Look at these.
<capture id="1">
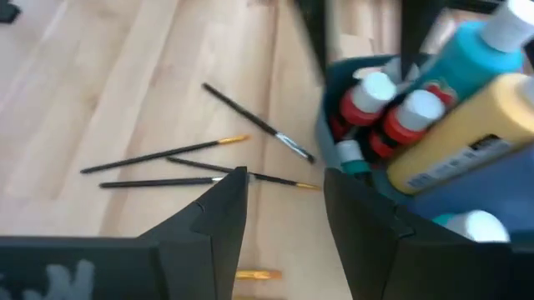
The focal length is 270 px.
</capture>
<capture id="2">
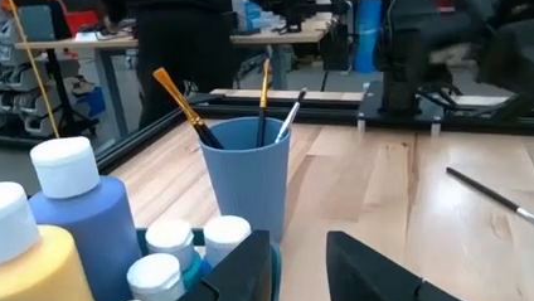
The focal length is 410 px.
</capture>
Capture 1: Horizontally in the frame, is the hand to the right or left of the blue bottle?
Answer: left
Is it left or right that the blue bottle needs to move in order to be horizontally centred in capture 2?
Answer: right
